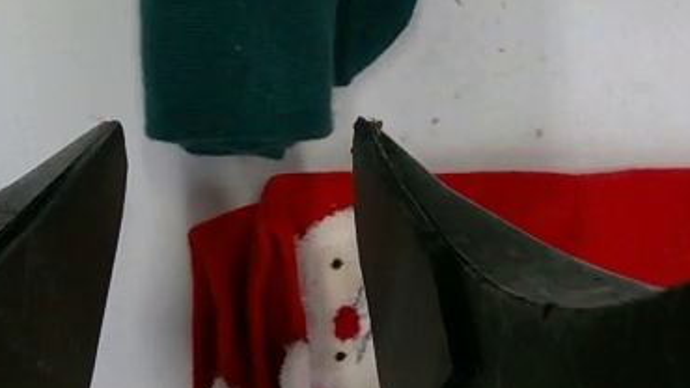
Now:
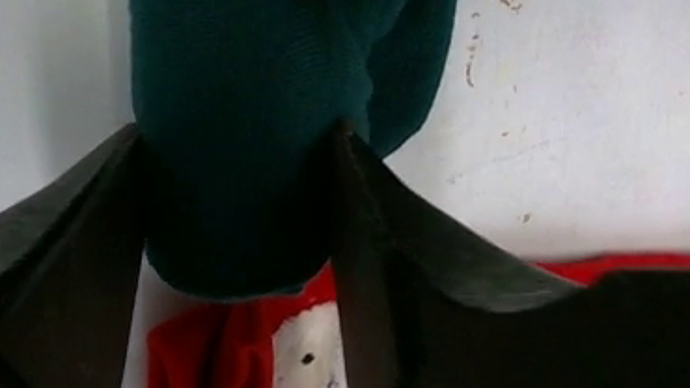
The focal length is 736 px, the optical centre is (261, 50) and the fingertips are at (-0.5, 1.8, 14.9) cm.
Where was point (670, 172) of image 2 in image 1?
[682, 85]
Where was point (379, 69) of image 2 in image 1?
out of view
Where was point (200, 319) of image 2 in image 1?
[234, 219]
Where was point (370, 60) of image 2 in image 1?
out of view
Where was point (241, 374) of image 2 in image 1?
[265, 256]
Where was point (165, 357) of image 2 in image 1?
[204, 253]
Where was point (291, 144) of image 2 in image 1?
[271, 35]
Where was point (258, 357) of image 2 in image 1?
[280, 242]
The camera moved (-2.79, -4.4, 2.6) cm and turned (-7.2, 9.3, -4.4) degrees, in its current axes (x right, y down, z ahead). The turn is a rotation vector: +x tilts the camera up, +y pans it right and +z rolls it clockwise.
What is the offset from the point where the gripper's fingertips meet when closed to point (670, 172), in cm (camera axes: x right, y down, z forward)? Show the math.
Same point in image 1: (682, 85)
Lens distortion: small
Without the rotation = (682, 85) rotated by (7.2, -9.3, 4.4) degrees = (535, 19)
Disparity in y = 19 - 172 = -153 px
Pixels from centre = 19 - 50 = -31 px
Depth = (focal length * move down - pixels from centre * move ahead) / disparity = (736 * (-4.4) - (-31) * 2.6) / (-153) = (-3238.4 - (-80.6)) / (-153) = -3157.8 / (-153) = 20.6 cm
Right of the camera = (x - centre x) * depth / focal length = (670 - 261) * 20.6 / 736 = 11.4 cm
Down from the camera = (y - centre y) * depth / focal length = (172 - 50) * 20.6 / 736 = 3.4 cm
From the fingertips = (right, down, depth) - fingertips = (11.4, 3.4, 20.6) - (-0.5, 1.8, 14.9) = (11.9, 1.6, 5.7) cm
Between the fingers? no
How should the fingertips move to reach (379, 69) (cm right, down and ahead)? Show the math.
Same point in image 1: out of view, so can't triangulate
Depth by eye: about 15.1 cm
Right of the camera = (x - centre x) * depth / focal length = (379 - 261) * 15.1 / 736 = 2.4 cm
Down from the camera = (y - centre y) * depth / focal length = (69 - 50) * 15.1 / 736 = 0.4 cm
From the fingertips = (right, down, depth) - fingertips = (2.4, 0.4, 15.1) - (-0.5, 1.8, 14.9) = (2.9, -1.4, 0.2) cm
Between the fingers? maybe
